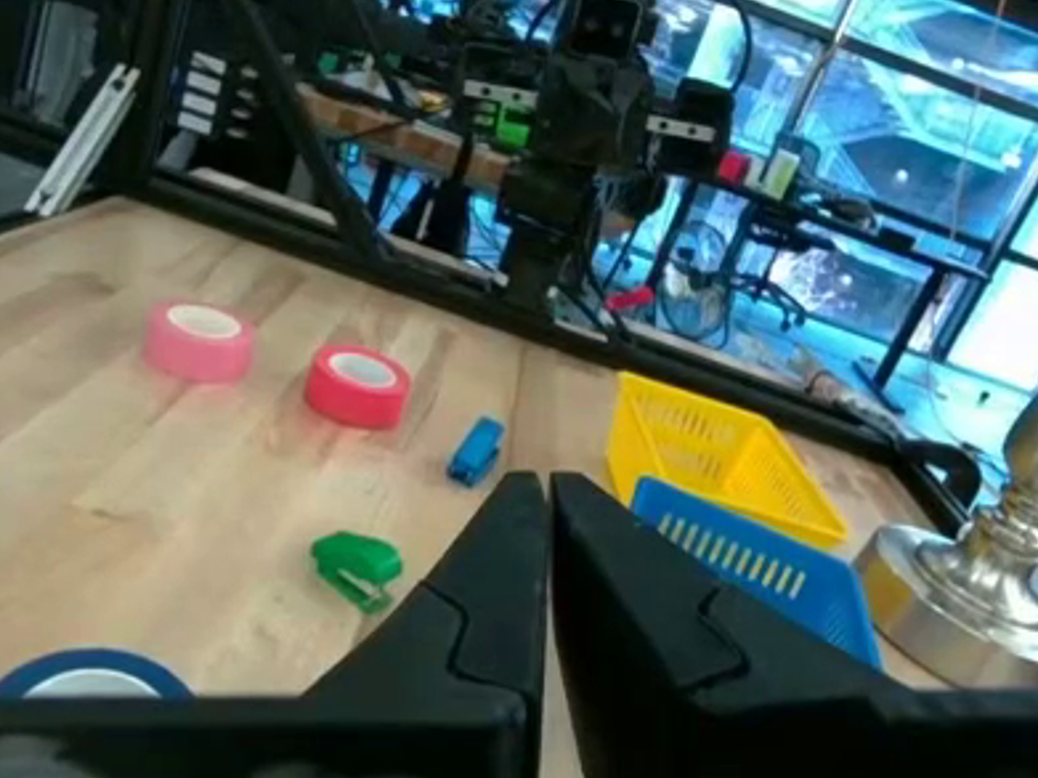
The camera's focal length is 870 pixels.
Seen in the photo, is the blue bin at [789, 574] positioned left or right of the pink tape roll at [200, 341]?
Right.

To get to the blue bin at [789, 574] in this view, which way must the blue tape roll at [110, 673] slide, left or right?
Right.

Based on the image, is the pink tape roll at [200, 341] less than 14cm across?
Yes.

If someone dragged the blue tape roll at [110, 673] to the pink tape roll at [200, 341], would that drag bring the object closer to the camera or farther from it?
Farther.

